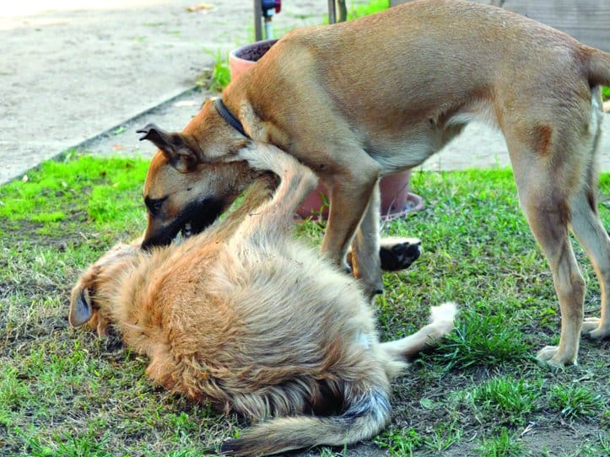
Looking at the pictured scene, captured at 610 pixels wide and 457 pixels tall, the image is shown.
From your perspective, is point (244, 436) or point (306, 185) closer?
point (244, 436)

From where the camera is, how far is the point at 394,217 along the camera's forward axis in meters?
5.69

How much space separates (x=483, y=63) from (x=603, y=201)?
86.8 inches

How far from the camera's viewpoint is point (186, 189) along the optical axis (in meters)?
4.61

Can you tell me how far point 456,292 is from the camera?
475cm

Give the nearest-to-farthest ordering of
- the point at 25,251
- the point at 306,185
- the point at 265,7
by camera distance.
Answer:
the point at 306,185 < the point at 25,251 < the point at 265,7

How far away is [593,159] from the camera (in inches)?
160

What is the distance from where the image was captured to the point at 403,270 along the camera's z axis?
5.06 metres

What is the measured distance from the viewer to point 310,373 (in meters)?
3.66

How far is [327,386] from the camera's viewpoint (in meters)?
3.67

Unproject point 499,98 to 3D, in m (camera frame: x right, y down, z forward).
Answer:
(0.80, -0.54, 3.98)

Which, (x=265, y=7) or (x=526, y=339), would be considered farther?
(x=265, y=7)

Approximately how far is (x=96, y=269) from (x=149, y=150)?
265 centimetres

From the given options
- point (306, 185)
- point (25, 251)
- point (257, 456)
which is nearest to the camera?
point (257, 456)

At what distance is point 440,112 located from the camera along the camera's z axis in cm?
425

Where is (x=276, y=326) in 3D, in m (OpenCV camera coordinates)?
(-0.11, 0.37, 3.69)

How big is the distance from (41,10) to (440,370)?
345 inches

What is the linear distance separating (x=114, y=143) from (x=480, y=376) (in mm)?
4013

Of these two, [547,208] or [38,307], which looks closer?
[547,208]

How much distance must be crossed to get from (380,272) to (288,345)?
3.93 feet

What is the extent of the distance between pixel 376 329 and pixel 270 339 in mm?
940

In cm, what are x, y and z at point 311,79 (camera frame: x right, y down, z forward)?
(3, -67, 441)

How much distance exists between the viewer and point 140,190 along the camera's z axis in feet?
20.4
